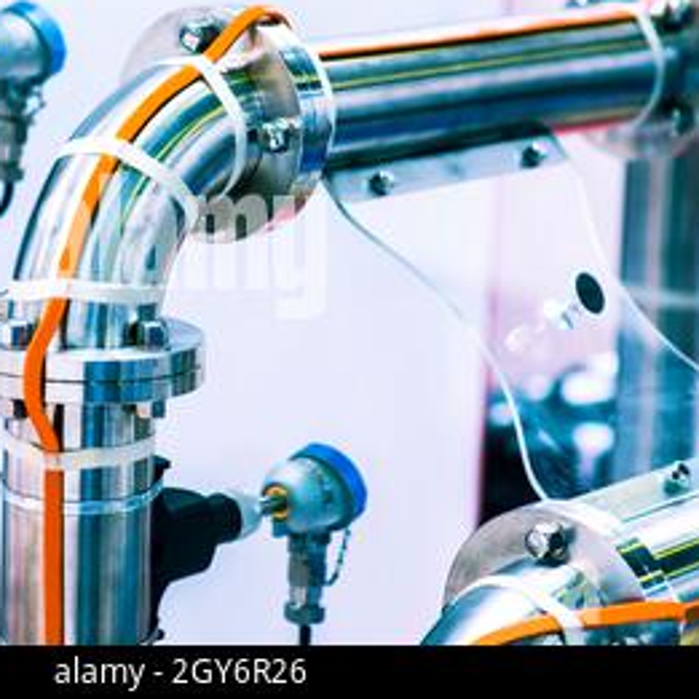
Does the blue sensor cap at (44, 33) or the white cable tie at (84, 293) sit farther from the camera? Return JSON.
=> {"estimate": "blue sensor cap"}
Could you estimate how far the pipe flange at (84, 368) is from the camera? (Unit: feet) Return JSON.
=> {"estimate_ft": 6.3}
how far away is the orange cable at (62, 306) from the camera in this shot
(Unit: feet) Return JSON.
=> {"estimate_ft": 6.4}
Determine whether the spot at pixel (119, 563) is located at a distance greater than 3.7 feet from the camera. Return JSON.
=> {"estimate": true}
